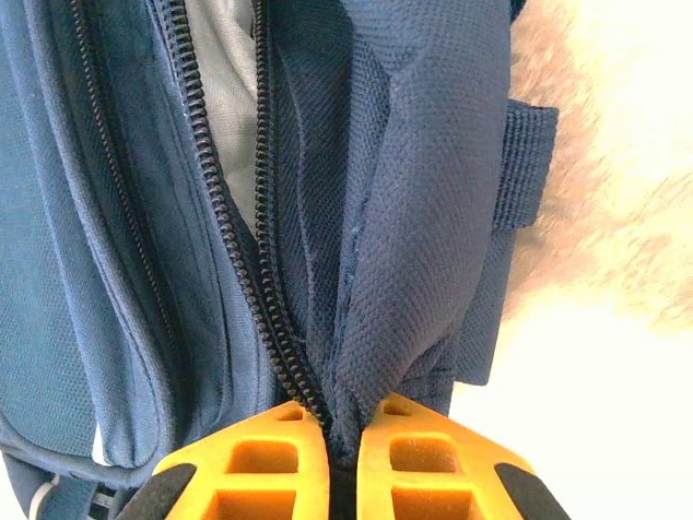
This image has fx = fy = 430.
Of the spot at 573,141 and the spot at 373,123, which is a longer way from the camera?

The spot at 573,141.

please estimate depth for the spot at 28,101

Somewhere near 126mm.

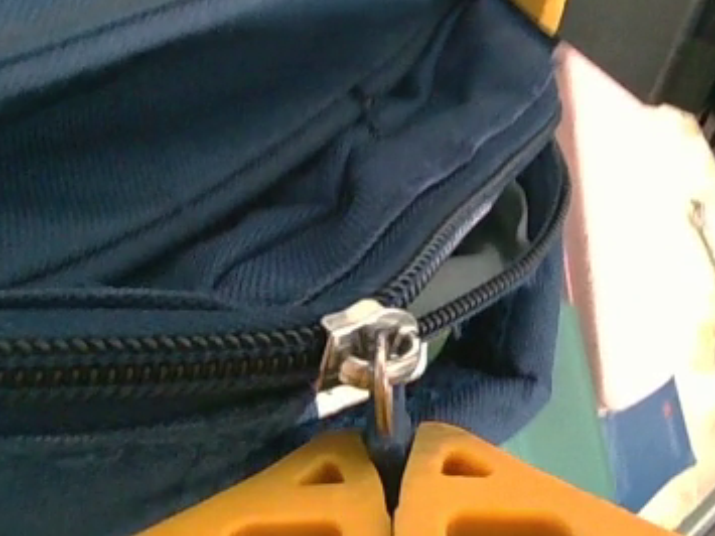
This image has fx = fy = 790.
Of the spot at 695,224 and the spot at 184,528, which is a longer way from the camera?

The spot at 695,224.

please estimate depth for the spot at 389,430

Somewhere near 85mm.

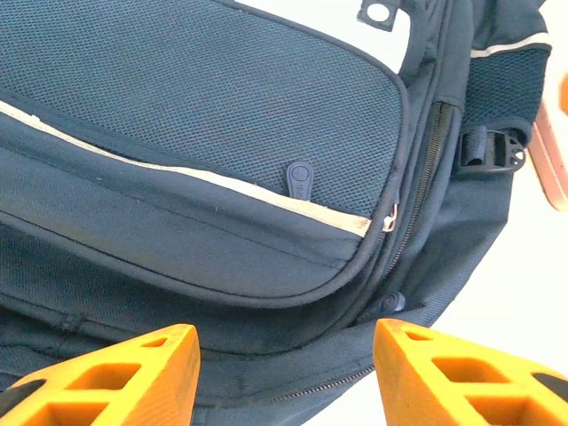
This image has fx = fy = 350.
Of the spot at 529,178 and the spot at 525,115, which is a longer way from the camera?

The spot at 529,178.

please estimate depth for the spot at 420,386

Somewhere near 64mm.

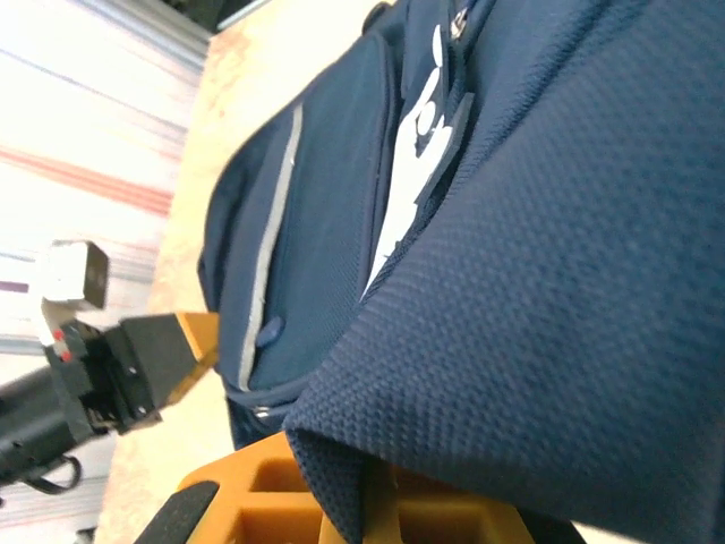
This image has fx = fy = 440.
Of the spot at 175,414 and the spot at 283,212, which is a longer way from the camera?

The spot at 175,414.

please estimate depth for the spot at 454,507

Somewhere near 59mm.

